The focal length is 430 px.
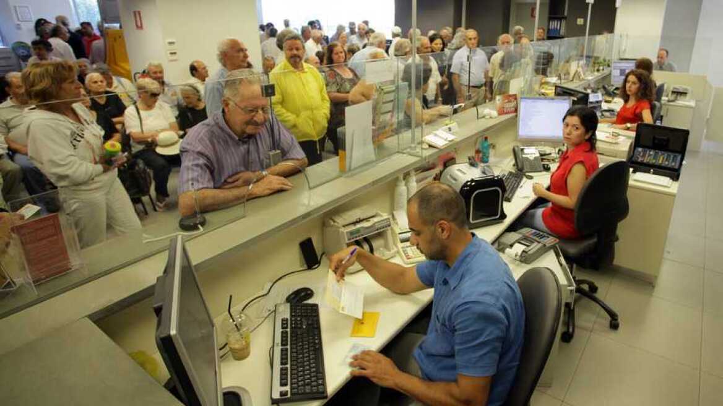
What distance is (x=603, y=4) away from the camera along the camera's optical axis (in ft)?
33.6

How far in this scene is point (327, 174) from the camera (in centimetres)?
214

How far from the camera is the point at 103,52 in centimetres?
630

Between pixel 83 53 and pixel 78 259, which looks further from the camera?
pixel 83 53

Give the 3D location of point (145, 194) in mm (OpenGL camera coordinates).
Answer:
(-1040, 43, -2061)

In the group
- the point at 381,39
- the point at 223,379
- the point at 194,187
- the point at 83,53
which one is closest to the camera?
the point at 223,379

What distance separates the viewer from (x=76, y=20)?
9.20 metres

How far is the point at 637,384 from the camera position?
2.18m

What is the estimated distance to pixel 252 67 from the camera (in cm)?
497

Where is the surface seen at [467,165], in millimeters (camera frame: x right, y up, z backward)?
(668, 236, -2697)

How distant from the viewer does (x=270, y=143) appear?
2.02 metres

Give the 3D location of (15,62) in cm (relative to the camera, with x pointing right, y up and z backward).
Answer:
(-582, 237, -721)

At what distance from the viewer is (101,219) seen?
1.79 metres

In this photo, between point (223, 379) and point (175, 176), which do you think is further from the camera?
point (175, 176)

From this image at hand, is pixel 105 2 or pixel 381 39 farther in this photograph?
pixel 105 2

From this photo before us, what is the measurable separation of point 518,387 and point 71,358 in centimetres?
121

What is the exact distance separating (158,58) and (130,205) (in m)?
3.57

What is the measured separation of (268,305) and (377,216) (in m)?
0.65

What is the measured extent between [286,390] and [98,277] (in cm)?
69

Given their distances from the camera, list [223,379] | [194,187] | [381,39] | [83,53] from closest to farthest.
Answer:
[223,379], [194,187], [381,39], [83,53]

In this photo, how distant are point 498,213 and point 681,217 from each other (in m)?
2.77

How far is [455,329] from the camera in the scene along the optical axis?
1.27 metres

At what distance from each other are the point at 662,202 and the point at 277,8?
8.90 m
